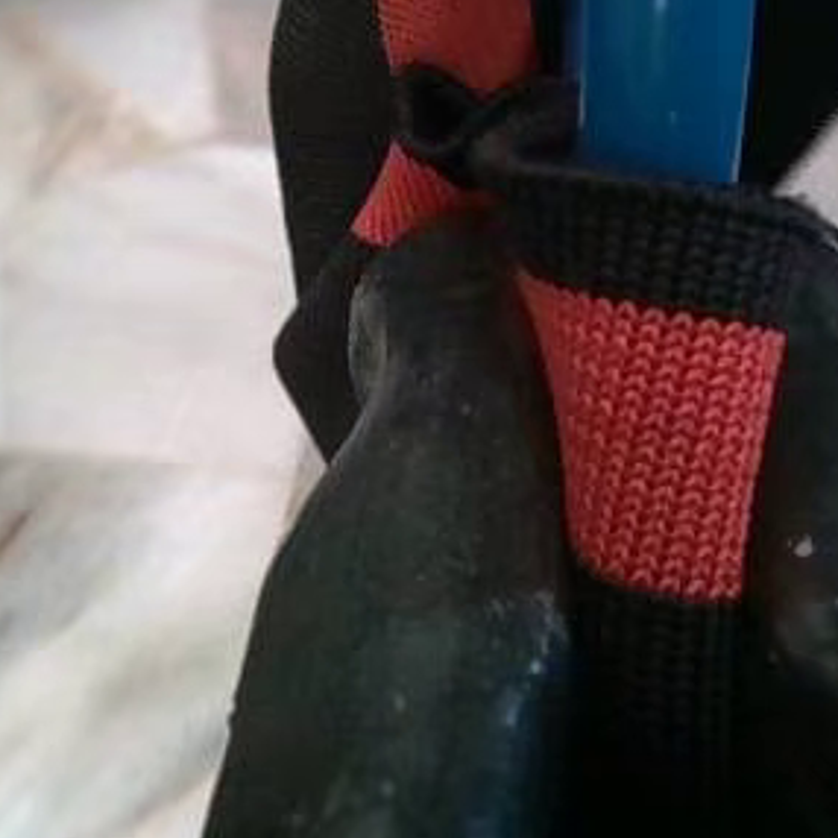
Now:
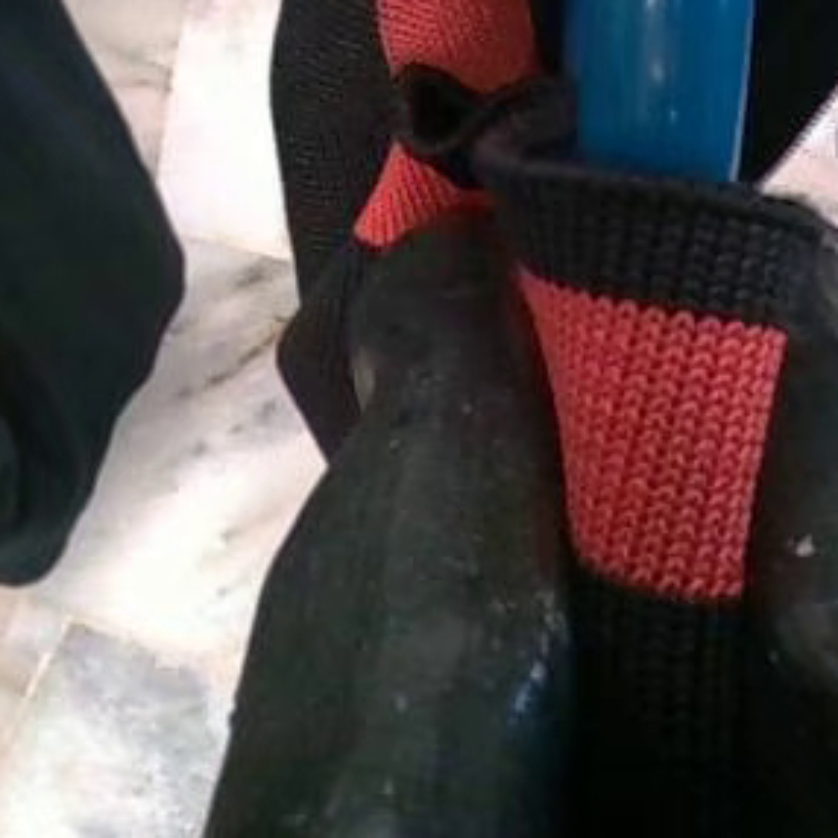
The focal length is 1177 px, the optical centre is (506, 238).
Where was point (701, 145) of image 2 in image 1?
on the gripper
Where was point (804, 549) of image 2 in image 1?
on the gripper
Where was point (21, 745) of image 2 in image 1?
out of view
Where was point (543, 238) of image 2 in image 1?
on the gripper
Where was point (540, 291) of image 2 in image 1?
on the gripper
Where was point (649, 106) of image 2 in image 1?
moved
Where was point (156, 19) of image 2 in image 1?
out of view
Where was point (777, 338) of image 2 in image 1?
on the gripper
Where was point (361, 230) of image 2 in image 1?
on the gripper
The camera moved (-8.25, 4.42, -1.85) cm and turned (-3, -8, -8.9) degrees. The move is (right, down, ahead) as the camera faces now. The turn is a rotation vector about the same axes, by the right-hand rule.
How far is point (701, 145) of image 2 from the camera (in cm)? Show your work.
Match in image 1: it moves with the camera, so can't triangulate
Estimated depth ≈ 6.5 cm
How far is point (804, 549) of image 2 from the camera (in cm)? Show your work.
Match in image 1: it moves with the camera, so can't triangulate
Estimated depth ≈ 5.7 cm
